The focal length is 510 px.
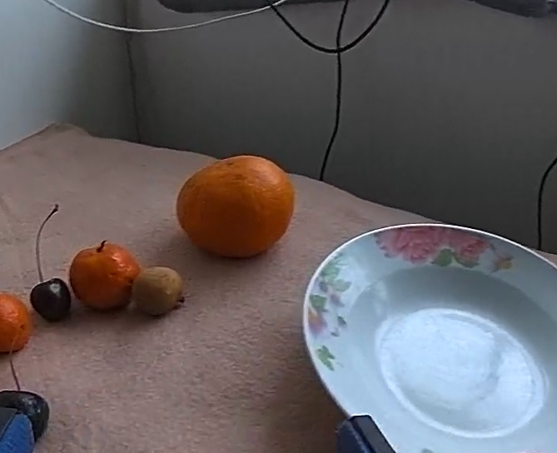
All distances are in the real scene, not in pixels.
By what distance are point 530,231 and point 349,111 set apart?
221 mm

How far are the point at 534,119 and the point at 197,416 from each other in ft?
1.325

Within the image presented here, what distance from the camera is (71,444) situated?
0.196 m

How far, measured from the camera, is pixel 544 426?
0.208 meters

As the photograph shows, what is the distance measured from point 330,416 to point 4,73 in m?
0.422

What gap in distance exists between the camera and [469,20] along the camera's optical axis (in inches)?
16.77

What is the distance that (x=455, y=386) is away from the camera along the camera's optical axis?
24.0 cm

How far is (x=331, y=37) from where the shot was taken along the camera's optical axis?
48.7cm

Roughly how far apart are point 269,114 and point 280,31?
9.4cm

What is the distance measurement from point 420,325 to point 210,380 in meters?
0.120

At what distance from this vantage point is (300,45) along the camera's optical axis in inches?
19.76

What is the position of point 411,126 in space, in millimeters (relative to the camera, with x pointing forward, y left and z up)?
(492, -134, 100)

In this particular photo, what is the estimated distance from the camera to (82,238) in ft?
1.102

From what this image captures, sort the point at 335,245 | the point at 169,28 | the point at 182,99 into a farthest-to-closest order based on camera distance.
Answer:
the point at 182,99
the point at 169,28
the point at 335,245

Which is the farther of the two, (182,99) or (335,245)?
(182,99)

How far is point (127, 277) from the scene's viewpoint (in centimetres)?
27.6

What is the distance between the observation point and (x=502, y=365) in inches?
9.91

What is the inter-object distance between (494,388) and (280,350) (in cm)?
11.6

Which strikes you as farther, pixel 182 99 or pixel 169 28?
pixel 182 99

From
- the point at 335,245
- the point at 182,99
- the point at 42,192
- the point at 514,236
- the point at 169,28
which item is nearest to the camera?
the point at 335,245

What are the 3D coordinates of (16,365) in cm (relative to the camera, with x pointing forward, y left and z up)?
(23.3, 13.4, -7.1)

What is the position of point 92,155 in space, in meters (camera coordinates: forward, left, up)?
(0.451, 0.169, 0.069)
